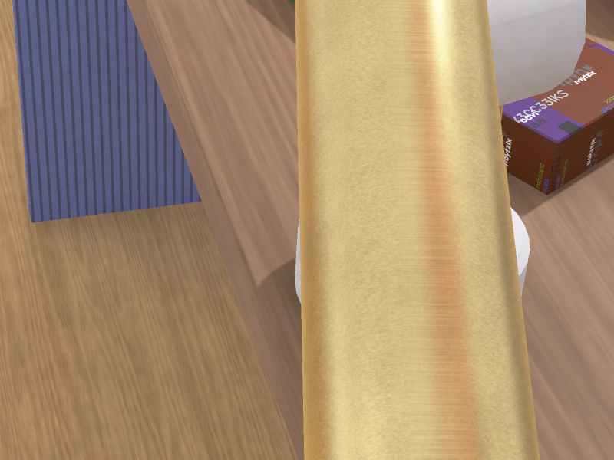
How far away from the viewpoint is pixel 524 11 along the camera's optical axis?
1.728 ft

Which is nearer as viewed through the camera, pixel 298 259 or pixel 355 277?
pixel 355 277

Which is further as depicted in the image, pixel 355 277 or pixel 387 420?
pixel 355 277

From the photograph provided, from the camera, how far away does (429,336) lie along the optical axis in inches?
13.47

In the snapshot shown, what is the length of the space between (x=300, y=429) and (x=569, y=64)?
0.173 metres

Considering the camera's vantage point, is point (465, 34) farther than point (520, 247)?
No

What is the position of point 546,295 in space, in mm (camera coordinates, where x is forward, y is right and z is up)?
(636, 102, -28)

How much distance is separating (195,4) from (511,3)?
325 millimetres

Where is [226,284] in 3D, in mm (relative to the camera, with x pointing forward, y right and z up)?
(1666, -90, -61)

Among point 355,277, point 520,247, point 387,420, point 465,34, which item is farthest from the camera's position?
point 520,247

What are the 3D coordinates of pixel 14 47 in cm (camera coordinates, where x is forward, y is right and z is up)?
(204.2, -40.0, 25.0)

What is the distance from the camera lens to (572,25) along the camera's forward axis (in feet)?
1.771

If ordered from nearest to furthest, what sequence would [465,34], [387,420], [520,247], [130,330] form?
[387,420] < [465,34] < [520,247] < [130,330]

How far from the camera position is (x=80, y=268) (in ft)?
5.496

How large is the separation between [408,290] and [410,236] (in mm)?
15

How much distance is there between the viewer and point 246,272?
64.1cm

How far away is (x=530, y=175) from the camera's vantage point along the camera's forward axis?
69.6 cm

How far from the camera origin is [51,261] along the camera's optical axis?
66.23 inches

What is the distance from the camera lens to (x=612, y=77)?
722 mm

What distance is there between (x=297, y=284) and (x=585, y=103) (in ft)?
0.585

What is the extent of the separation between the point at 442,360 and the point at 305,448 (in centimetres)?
4.1

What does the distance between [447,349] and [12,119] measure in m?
1.625

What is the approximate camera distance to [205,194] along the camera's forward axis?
70.8 cm
